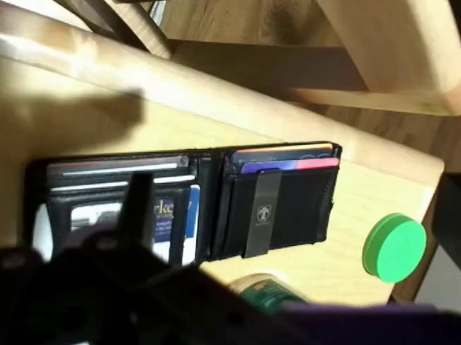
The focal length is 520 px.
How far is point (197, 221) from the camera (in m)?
0.343
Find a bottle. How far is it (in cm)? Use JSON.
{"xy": [270, 295], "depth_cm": 38.1}
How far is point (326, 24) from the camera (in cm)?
145.4
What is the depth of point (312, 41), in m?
1.445
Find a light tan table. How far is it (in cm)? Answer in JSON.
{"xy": [376, 177], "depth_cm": 43.4}
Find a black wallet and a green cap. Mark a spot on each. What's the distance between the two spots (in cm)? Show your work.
Black wallet: at (298, 208), depth ≈ 38.8 cm
Green cap: at (394, 247), depth ≈ 45.1 cm
Difference in the image plane ≈ 10.5 cm
Depth difference = 45.1 − 38.8 = 6.3 cm
Straight-line distance = √(difference in the image plane² + depth difference²) = √(10.5² + 6.3²) = 12.2 cm
